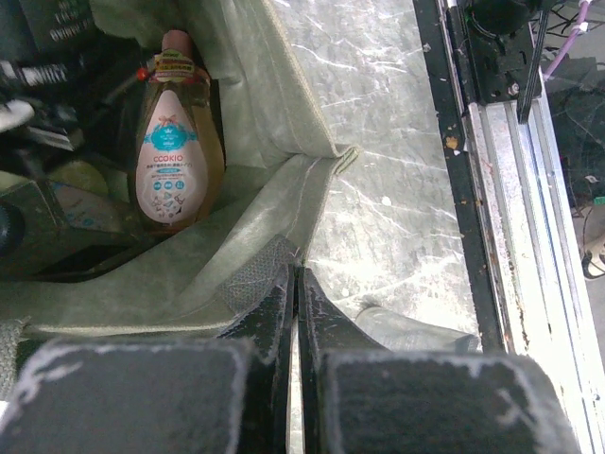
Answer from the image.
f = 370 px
The spot at [136, 244] lies at roughly 338 mm from the camera.
In this image, the depth of the spot at [128, 250] is roughly 330 mm.
The distance from the camera to the spot at [423, 248] exceeds that to the spot at [308, 135] by 211 mm.
The depth of the spot at [478, 336] is 391 mm.
The spot at [578, 407] appears at a camera distance of 377 mm.
